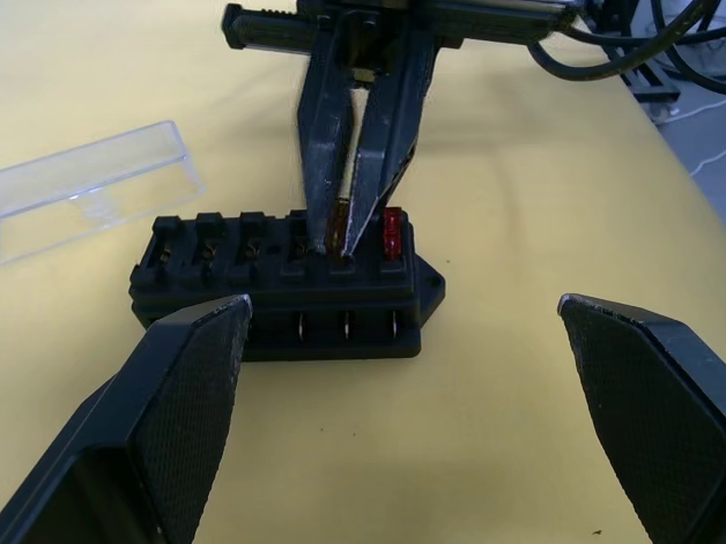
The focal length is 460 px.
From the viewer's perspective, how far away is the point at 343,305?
0.135 metres

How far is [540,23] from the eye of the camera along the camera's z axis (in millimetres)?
143

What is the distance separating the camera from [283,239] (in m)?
0.146

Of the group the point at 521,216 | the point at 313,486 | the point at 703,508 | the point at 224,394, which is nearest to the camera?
the point at 703,508

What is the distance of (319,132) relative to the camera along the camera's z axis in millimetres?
128

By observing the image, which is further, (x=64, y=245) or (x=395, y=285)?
(x=64, y=245)

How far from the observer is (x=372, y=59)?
0.143 m

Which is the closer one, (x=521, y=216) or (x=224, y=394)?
(x=224, y=394)

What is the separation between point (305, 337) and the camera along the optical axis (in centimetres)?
14.4

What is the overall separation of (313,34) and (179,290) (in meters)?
0.100

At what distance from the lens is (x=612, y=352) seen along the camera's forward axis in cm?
8.3

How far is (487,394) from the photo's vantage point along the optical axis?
13.8 cm

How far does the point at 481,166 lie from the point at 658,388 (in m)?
0.159

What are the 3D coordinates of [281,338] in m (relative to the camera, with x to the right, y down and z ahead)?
(-0.026, 0.022, 0.146)

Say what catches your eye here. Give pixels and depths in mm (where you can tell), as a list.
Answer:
- box (89, 188)
- red fuse (392, 231): 136 mm
- orange fuse (335, 238): 136 mm

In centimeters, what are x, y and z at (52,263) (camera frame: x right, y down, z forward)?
(-13.4, -0.3, 19.3)

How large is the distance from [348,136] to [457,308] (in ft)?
0.231

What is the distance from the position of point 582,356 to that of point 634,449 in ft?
0.073
